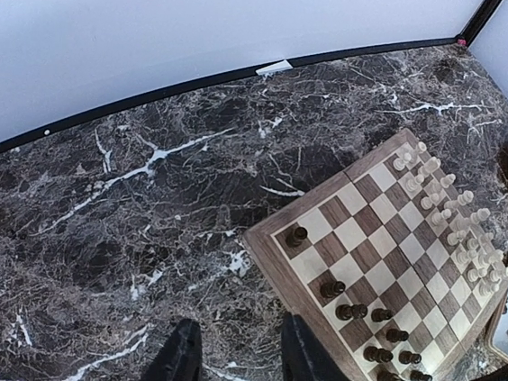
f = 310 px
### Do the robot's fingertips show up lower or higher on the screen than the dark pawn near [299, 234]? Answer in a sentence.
In the picture, the robot's fingertips appear lower than the dark pawn near [299, 234].

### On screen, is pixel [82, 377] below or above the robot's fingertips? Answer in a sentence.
Pixel [82, 377] appears below the robot's fingertips in the photo.

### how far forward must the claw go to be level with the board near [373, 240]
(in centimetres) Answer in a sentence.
Counting only the direction the gripper points, the board near [373, 240] is ahead of the jaw tips by 19.6 cm.

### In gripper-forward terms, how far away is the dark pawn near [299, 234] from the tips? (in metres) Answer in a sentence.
The along-axis distance from the fingertips to the dark pawn near [299, 234] works out to 0.175 m.

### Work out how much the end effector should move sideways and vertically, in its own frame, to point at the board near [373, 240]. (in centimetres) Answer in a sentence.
Aligning the claw with the board near [373, 240] in the gripper frame takes 15.3 cm right and 12.0 cm down.

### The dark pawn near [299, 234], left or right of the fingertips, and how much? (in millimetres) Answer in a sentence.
The TCP must translate sideways to align with the dark pawn near [299, 234], by 59 mm right.

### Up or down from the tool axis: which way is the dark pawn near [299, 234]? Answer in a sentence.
For pointing at the dark pawn near [299, 234], the required vertical shift in the gripper's own frame is down.

